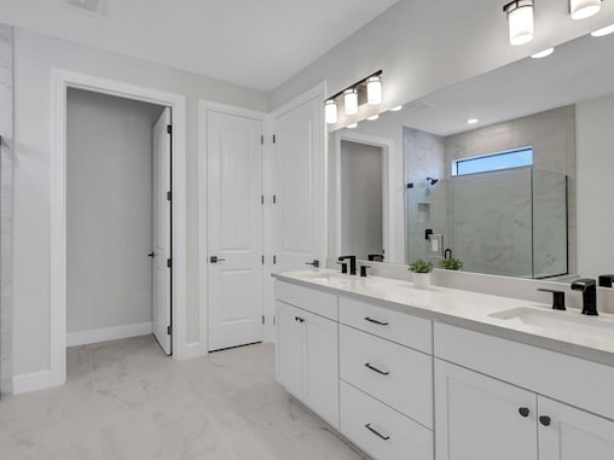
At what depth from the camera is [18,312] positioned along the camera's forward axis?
2.44 meters

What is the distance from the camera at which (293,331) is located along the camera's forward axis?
7.39 feet

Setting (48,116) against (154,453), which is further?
(48,116)

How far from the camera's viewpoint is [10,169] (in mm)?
2414

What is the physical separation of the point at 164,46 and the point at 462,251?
272cm

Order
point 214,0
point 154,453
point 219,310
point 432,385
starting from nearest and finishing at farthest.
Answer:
1. point 432,385
2. point 154,453
3. point 214,0
4. point 219,310

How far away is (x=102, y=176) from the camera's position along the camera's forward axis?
3616 millimetres

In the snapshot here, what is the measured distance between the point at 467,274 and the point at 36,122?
10.3 ft

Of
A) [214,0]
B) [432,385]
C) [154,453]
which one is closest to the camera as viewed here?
[432,385]

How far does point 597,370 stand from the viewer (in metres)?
0.95

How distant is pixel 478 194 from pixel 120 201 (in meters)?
3.51

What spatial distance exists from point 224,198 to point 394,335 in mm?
2335

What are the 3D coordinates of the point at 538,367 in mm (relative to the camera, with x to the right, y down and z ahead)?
(695, 416, 1066)

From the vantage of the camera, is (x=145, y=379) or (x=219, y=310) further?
(x=219, y=310)

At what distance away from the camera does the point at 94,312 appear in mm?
3564

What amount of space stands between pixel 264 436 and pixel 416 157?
1881mm

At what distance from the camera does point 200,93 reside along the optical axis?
3267mm

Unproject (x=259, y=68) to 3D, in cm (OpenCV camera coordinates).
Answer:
(-45, -149, 317)

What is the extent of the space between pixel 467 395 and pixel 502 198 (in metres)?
0.99

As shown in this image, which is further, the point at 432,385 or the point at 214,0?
the point at 214,0

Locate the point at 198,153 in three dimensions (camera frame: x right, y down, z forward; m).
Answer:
(-1.03, -0.72, 3.23)

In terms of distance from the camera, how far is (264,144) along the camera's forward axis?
3624 mm

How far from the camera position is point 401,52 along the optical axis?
226 cm
